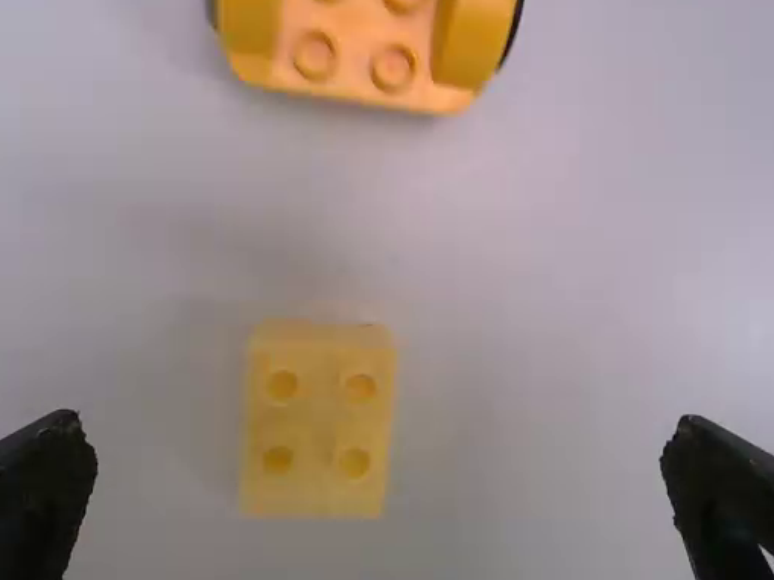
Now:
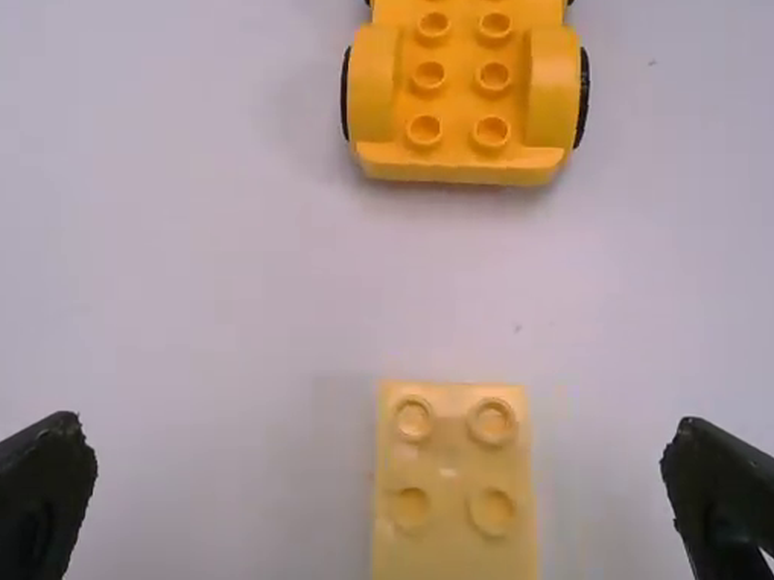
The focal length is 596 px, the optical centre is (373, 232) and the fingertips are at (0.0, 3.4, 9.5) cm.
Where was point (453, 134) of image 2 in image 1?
[351, 61]
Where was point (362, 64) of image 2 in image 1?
out of view
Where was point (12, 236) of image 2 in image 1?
out of view
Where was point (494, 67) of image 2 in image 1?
out of view
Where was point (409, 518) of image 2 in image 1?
[278, 470]
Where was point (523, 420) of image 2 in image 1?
[388, 387]
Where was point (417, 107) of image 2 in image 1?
[308, 13]
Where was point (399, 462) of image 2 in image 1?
[269, 421]
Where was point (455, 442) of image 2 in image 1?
[323, 401]
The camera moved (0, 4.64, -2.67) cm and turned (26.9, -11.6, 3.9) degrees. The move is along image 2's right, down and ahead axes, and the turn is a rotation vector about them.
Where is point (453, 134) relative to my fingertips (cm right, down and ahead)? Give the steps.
Same point in image 1: (351, 61)
Lens distortion: small
With the camera's turn undone = (351, 61) rotated by (-26.9, 11.6, -3.9) degrees = (472, 345)
Shift in y = 345 - 134 = 211 px
Pixels from centre = 345 - 232 = 113 px
Depth = (focal length * move down - pixels from centre * move ahead) / shift = (596 * 4.64 - 113 * (-2.67)) / 211 = (2765.44 - (-301.71)) / 211 = 3067.15 / 211 = 14.5 cm
Right of the camera = (x - centre x) * depth / focal length = (453 - 373) * 14.5 / 596 = 1.9 cm
Down from the camera = (y - centre y) * depth / focal length = (134 - 232) * 14.5 / 596 = -2.4 cm
From the fingertips = (right, down, depth) - fingertips = (1.9, -2.4, 14.5) - (0.0, 3.4, 9.5) = (1.9, -5.8, 5.0) cm
Between the fingers? no
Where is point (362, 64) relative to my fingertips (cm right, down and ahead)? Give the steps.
Same point in image 1: out of view, so can't triangulate
Depth by eye ~ 14.6 cm
Right of the camera = (x - centre x) * depth / focal length = (362 - 373) * 14.6 / 596 = -0.3 cm
Down from the camera = (y - centre y) * depth / focal length = (64 - 232) * 14.6 / 596 = -4.1 cm
From the fingertips = (right, down, depth) - fingertips = (-0.3, -4.1, 14.6) - (0.0, 3.4, 9.5) = (-0.3, -7.5, 5.1) cm
Between the fingers? no
